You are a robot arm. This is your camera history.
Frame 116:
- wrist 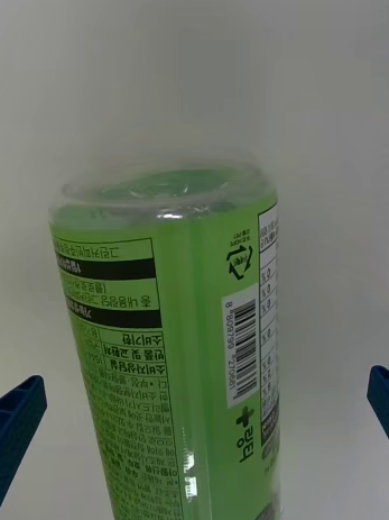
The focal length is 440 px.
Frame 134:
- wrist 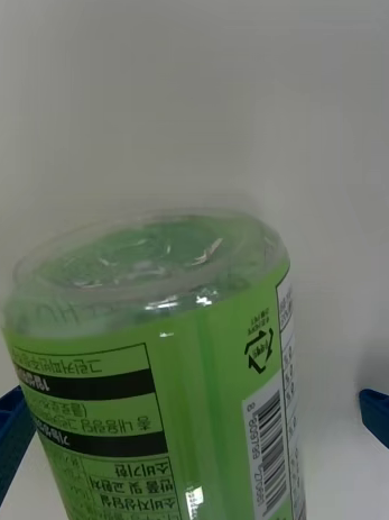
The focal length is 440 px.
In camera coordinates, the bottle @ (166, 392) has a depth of 7.3 centimeters.
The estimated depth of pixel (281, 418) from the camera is 9.1 centimeters.
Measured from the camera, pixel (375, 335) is 12.5 centimeters away.
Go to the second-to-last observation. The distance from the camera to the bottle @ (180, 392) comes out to 11.2 centimeters.
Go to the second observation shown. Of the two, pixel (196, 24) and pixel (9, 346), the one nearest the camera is pixel (9, 346).
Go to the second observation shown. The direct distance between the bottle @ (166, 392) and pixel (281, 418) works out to 3.1 centimeters.
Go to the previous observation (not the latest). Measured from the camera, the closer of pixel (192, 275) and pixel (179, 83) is pixel (192, 275).
